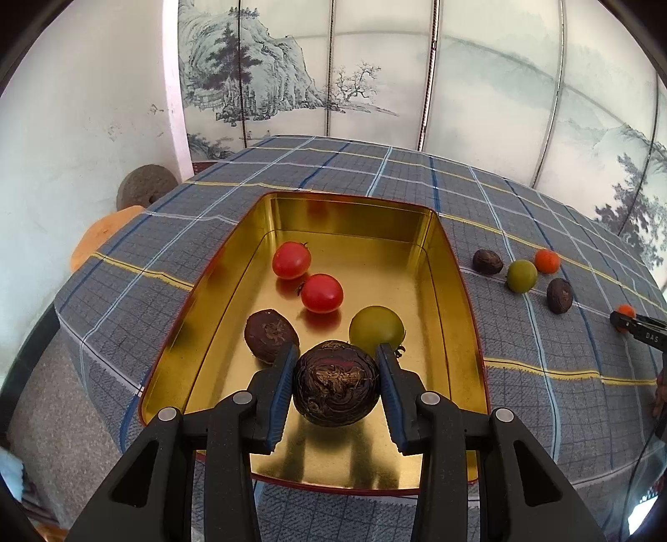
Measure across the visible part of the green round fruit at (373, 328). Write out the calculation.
Real size ~ 3.6 cm
Opposite edges: (354, 316), (400, 345)
Apparent size = sqrt((400 - 354)**2 + (345 - 316)**2) = 54 px
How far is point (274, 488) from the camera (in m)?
0.109
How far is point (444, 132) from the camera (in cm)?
77.2
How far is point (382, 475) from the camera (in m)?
0.116
